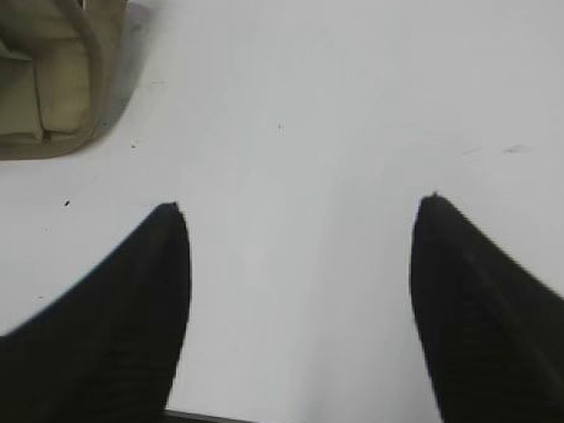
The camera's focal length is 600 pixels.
Tell me how much farther the gripper must advance to line up with the yellow bag at pixel (14, 25). Give it in centimeters. 25.2 centimeters
Please say if the yellow bag at pixel (14, 25) is on the left or right of the tool. left
